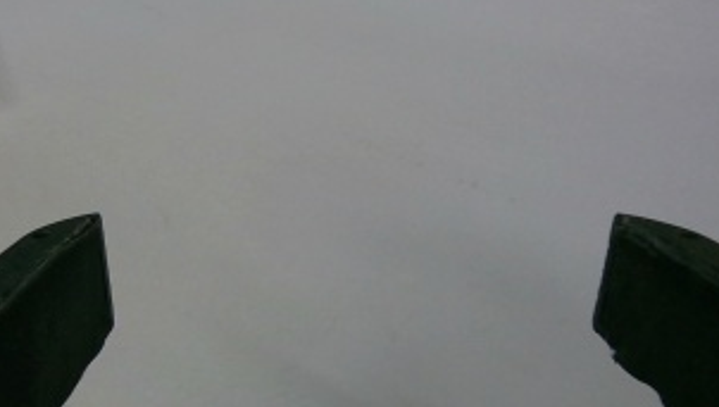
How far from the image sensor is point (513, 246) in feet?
0.598

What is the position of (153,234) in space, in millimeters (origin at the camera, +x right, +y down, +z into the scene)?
(-76, 11, 184)

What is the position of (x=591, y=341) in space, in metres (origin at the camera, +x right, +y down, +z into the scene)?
(0.066, 0.040, 0.157)

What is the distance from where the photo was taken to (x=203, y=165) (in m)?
0.212

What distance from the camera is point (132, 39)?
296 mm

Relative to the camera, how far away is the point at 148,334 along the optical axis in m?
0.154

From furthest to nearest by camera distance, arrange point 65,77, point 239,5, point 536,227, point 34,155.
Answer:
point 239,5 → point 65,77 → point 34,155 → point 536,227

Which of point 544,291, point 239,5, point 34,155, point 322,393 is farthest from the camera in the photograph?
point 239,5

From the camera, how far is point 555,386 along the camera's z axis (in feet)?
0.481

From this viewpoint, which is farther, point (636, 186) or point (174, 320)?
point (636, 186)

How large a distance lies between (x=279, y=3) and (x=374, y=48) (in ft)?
0.285

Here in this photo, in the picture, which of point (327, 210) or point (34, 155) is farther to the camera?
point (34, 155)

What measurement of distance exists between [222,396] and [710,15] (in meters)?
0.332

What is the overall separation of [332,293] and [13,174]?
0.151m

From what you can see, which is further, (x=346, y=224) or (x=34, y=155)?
(x=34, y=155)

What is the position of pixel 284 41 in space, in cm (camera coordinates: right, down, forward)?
(-4.3, -9.2, 29.0)

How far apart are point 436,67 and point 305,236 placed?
0.131 meters

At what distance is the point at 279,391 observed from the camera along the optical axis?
0.143m

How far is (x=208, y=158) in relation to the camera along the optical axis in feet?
0.707

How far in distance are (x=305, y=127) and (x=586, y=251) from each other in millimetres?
122

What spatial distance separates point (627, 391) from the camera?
0.146 metres

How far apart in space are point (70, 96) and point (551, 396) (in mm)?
250

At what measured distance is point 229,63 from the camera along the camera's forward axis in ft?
0.896
